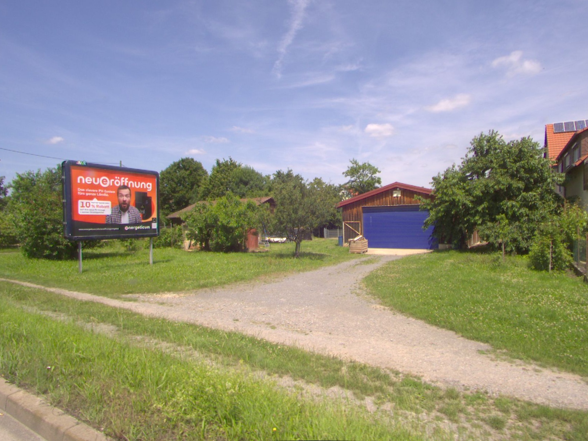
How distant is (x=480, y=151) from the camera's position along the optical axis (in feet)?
68.5

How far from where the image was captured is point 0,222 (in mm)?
26467

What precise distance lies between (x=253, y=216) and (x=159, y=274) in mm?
6756

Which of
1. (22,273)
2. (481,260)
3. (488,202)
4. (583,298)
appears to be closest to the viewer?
(583,298)

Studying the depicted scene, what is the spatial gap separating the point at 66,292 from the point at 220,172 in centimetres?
4666

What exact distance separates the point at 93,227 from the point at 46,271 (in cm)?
247

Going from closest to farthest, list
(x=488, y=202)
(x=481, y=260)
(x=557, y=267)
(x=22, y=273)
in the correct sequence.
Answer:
1. (x=557, y=267)
2. (x=22, y=273)
3. (x=481, y=260)
4. (x=488, y=202)

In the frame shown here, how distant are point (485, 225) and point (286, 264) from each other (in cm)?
1122

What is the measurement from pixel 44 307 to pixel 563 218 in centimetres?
2055

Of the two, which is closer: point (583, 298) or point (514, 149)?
point (583, 298)

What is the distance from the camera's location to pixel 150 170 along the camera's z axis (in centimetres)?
1645

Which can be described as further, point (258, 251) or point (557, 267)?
point (258, 251)

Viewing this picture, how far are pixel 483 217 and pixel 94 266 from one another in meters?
19.4

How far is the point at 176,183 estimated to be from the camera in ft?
196

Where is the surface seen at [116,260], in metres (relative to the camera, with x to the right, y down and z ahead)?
(-9.10, 1.95, 19.06)

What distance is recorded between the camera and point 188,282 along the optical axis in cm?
1206

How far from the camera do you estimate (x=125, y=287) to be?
436 inches

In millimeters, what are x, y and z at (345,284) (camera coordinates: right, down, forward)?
(1748, 2075, 12059)

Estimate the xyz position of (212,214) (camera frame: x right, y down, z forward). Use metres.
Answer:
(-4.73, -0.33, 21.33)

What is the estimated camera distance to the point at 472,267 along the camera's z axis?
13359 mm

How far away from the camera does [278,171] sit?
6490 centimetres

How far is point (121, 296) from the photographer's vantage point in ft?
32.6

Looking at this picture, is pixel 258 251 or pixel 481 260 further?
pixel 258 251
